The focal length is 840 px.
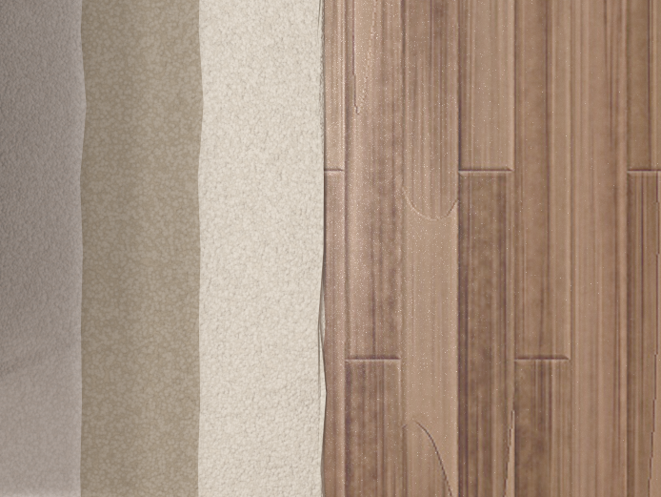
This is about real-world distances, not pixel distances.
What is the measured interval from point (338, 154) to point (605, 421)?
22.6 inches

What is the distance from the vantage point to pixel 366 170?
4.22 feet

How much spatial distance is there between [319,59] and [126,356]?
0.54m

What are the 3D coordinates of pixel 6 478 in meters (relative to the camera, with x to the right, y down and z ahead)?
(-0.49, 0.35, 1.27)

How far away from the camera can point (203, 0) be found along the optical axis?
1270 millimetres

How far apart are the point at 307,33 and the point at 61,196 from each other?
45cm

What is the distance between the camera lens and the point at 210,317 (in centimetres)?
128

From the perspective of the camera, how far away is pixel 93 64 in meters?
1.27

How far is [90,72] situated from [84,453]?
1.89 ft

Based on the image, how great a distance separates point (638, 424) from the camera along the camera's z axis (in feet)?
4.27

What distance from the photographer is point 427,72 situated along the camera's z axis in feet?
4.23

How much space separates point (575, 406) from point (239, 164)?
0.63 metres

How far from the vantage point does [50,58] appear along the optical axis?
127cm

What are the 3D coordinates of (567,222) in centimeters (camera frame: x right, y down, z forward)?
(36, -4, 130)

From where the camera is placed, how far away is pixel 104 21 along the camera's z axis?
49.8 inches

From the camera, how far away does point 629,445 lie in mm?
1301

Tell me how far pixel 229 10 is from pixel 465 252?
1.68 feet

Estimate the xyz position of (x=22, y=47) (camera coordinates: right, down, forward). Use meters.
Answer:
(-0.47, -0.31, 1.27)
